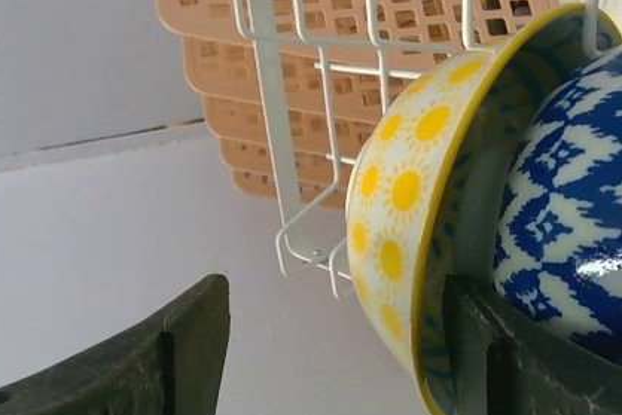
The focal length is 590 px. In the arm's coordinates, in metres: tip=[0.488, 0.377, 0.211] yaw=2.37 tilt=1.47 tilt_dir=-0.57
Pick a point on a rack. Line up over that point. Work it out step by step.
Rack: at (299, 252)
Going straight down, the gripper lands at: (360, 283)
Error right in the picture ≈ -0.081 m
Error up in the picture ≈ -0.151 m, ignoring height (the point only appears above the landing spot because of the viewpoint)
Picture right, in the arm's axes = (cos(yaw), sin(yaw)) = (cos(2.37), sin(2.37)) = (-0.717, 0.697)
Picture up, in the arm's axes = (-sin(yaw), cos(yaw)) = (-0.697, -0.717)
Move = error right · picture right + error up · picture up = -0.081 · (-0.717, 0.697) + (-0.151) · (-0.697, -0.717) = (0.163, 0.052) m
New position = tip + move = (0.488, 0.377) + (0.163, 0.052) = (0.651, 0.429) m
Distance to move = √(0.163² + 0.052²) = 0.171 m
Lined up before the move (within 0.02 m)? 0.171 ≥ 0.02, so no
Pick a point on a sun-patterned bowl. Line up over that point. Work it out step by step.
Sun-patterned bowl: at (429, 177)
Going straight down, the gripper lands at: (360, 283)
Error right in the picture ≈ -0.008 m, ignoring height (the point only appears right of the landing spot because of the viewpoint)
Error up in the picture ≈ 0.035 m
Picture right, in the arm's axes = (cos(yaw), sin(yaw)) = (cos(2.37), sin(2.37)) = (-0.717, 0.697)
Picture up, in the arm's axes = (-sin(yaw), cos(yaw)) = (-0.697, -0.717)
Move = error right · picture right + error up · picture up = -0.008 · (-0.717, 0.697) + 0.035 · (-0.697, -0.717) = (-0.019, -0.031) m
New position = tip + move = (0.488, 0.377) + (-0.019, -0.031) = (0.469, 0.346) m
Distance to move = √((-0.019)² + (-0.031)²) = 0.036 m
Lined up before the move (within 0.02 m)? 0.036 ≥ 0.02, so no
